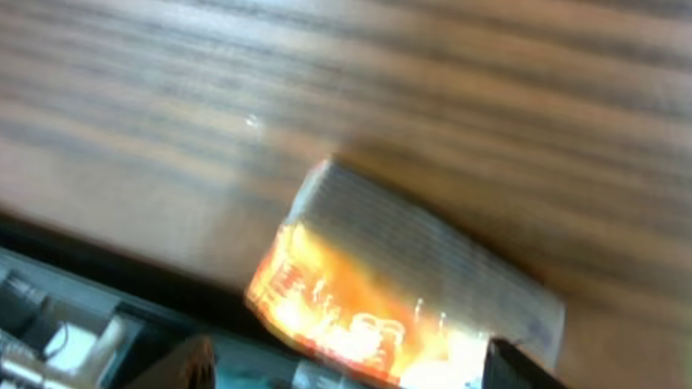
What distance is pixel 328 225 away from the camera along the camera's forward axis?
0.108 metres

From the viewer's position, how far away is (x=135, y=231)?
0.672ft

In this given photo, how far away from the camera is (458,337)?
0.372ft

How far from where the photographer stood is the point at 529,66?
7.7 cm

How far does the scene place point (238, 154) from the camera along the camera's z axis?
128 mm

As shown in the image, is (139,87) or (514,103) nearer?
(514,103)

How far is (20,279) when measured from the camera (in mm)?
281

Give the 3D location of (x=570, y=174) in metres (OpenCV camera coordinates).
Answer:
(0.043, -0.004, 0.093)

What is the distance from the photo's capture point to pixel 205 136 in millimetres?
127

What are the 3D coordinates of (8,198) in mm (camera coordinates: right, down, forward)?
(-162, 2, 231)

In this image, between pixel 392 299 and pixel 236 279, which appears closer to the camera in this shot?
pixel 392 299

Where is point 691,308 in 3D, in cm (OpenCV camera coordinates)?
(8.2, 2.7, 11.4)

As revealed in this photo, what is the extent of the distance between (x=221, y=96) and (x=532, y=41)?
6.8cm

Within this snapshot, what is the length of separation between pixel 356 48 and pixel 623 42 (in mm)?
42

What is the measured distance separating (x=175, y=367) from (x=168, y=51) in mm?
65

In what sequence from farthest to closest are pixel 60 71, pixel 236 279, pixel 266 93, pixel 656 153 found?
pixel 236 279 > pixel 60 71 > pixel 266 93 > pixel 656 153

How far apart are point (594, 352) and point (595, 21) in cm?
11.6

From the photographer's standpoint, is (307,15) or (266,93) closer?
(307,15)

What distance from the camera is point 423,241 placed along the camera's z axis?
116 mm

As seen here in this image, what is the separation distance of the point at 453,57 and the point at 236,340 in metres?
0.191

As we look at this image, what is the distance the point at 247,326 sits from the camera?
0.753ft

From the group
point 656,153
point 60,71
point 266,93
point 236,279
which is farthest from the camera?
point 236,279

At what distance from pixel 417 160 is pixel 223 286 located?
5.71 inches
